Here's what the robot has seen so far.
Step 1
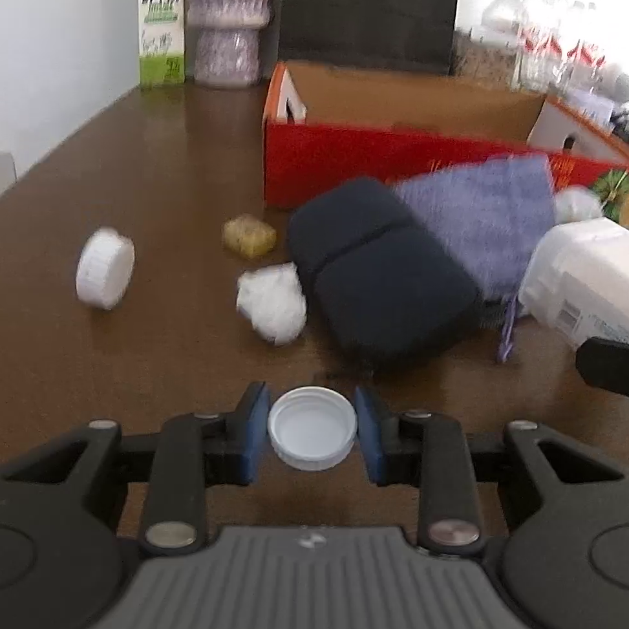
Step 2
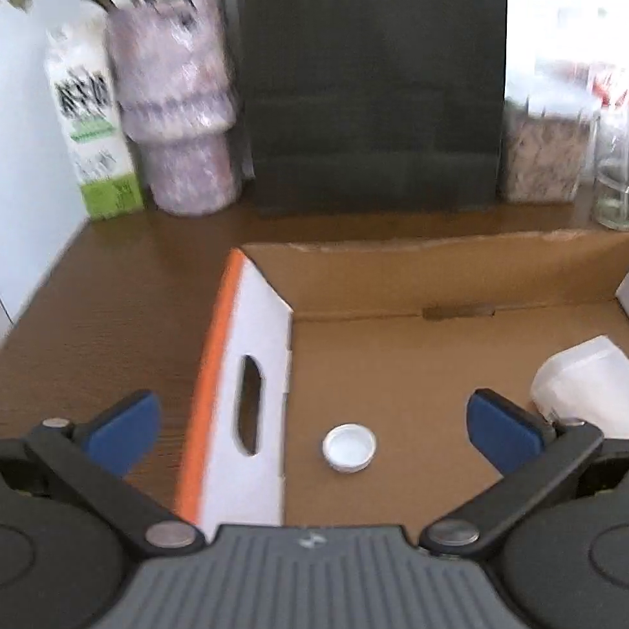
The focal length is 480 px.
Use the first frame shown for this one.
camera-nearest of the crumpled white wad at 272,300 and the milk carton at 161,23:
the crumpled white wad
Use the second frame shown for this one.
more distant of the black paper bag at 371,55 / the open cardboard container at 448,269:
the black paper bag
